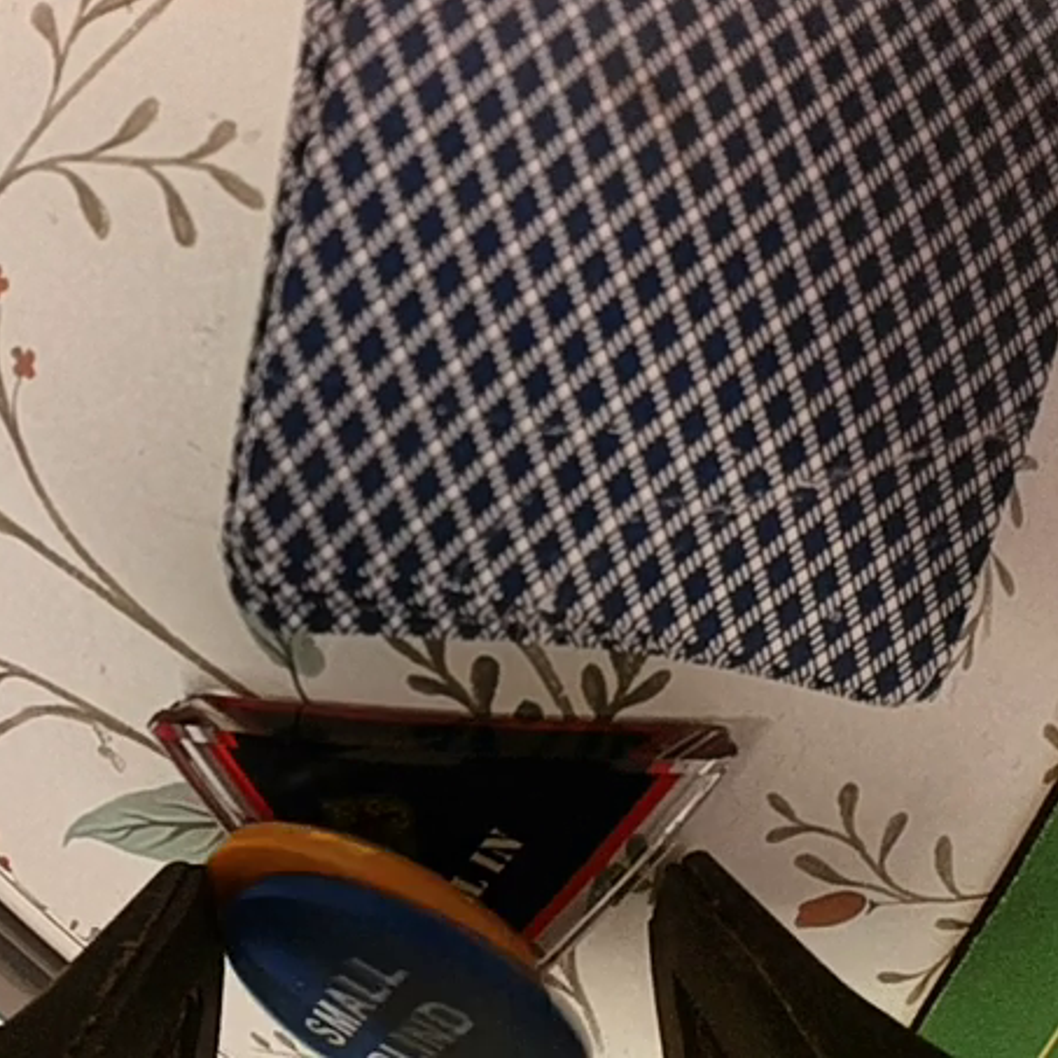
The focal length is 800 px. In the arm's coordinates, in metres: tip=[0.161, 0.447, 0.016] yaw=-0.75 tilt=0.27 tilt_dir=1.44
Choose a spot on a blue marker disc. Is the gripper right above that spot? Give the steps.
Blue marker disc: pixel (358, 970)
Where the gripper would land: (436, 900)
Error right in the picture ~ -0.008 m
Error up in the picture ~ -0.002 m
Picture right, in the arm's axes = (cos(yaw), sin(yaw)) = (cos(-0.75), sin(-0.75)) = (0.732, -0.682)
Picture up, in the arm's axes = (-sin(yaw), cos(yaw)) = (0.682, 0.732)
Move = error right * picture right + error up * picture up = -0.008 * (0.732, -0.682) + (-0.002) * (0.682, 0.732) = (-0.007, 0.004) m
Target = tip + move = (0.161, 0.447) + (-0.007, 0.004) = (0.154, 0.451) m
Length of the move = sqrt((-0.007)**2 + 0.004**2) = 0.008 m
Lined up (within 0.02 m)? 0.008 < 0.02, so yes
